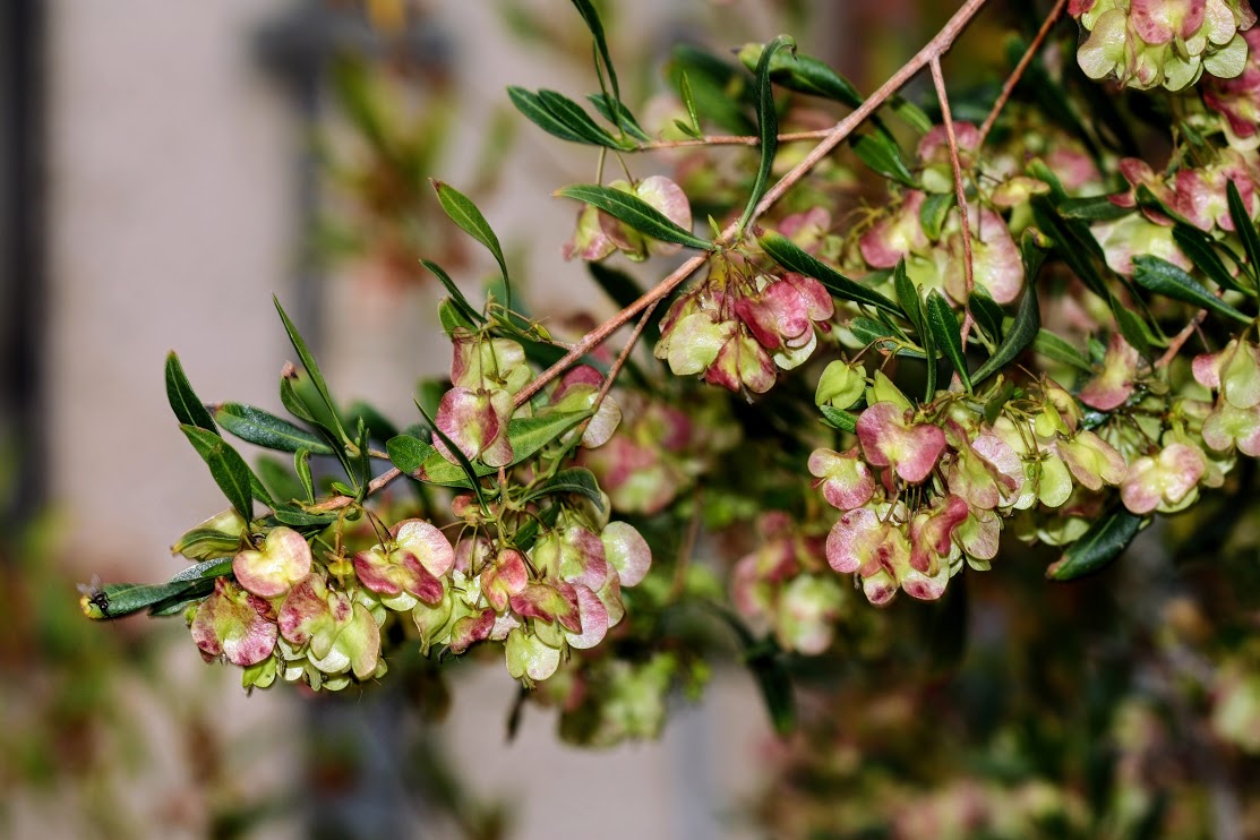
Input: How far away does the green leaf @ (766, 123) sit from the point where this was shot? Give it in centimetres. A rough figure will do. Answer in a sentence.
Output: Seen from the camera, the green leaf @ (766, 123) lies at a depth of 37cm.
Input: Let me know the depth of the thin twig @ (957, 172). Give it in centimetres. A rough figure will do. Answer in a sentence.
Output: The thin twig @ (957, 172) lies at roughly 36cm from the camera.
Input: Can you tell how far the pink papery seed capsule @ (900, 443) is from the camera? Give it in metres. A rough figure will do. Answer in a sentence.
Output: Looking through the camera, the pink papery seed capsule @ (900, 443) is about 0.33m away.
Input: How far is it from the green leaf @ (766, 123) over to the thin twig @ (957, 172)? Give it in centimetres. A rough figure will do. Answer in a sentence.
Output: Taking depth into account, the green leaf @ (766, 123) and the thin twig @ (957, 172) are 4cm apart.
